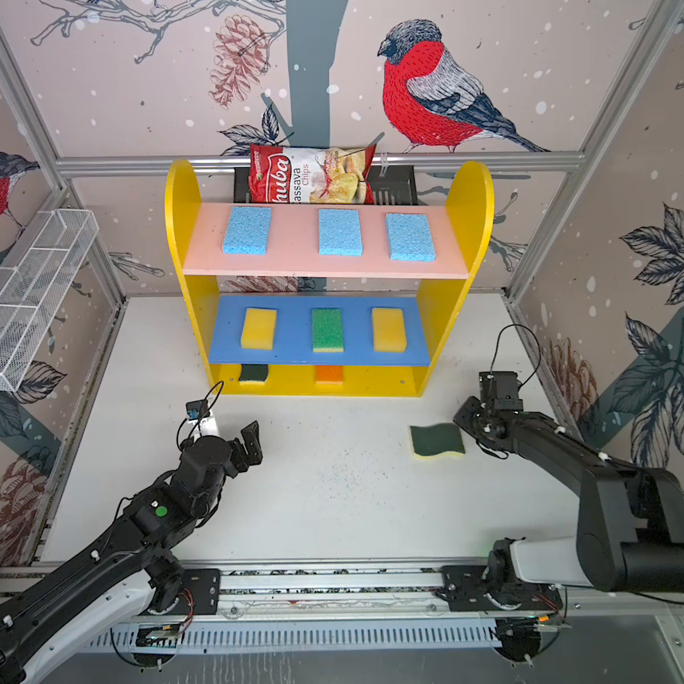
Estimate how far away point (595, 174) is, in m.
0.946
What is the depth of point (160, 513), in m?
0.572
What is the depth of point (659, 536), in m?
0.446
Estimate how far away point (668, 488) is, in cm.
44.8
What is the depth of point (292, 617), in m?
0.724
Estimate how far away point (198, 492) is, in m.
0.603
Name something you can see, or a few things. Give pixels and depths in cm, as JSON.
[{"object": "orange sponge", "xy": [325, 374], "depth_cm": 102.5}, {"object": "dark green wavy sponge", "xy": [249, 371], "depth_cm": 102.7}, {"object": "red cassava chips bag", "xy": [277, 174], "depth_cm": 88.1}, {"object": "aluminium base rail", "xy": [310, 611], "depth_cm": 73.2}, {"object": "pink upper shelf board", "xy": [293, 250], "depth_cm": 74.0}, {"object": "yellow shelf unit", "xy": [316, 305], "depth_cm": 99.9}]
